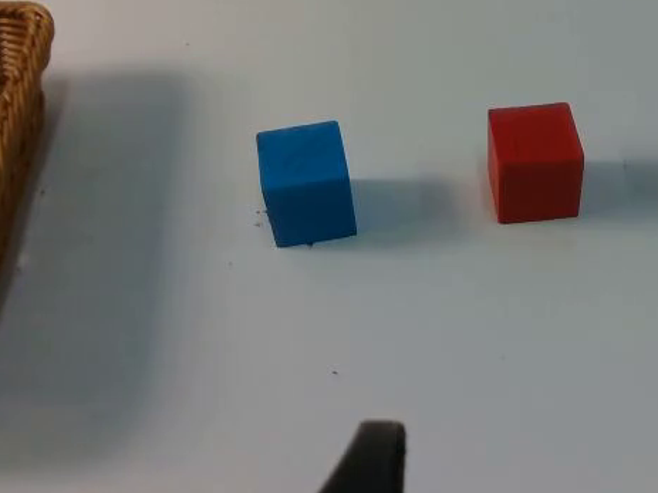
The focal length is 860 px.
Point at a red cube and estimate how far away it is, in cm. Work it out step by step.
Pixel: (535, 162)
Edges: (530, 105), (541, 221)
Span in the image = sqrt((541 - 530)^2 + (221 - 105)^2) = 117 px
Real span ≈ 7.0 cm
Depth = focal length * real span / span in the image = 860 * 7.0 / 117 = 51.5 cm
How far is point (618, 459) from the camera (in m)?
0.424
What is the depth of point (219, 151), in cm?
58.5
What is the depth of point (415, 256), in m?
0.517
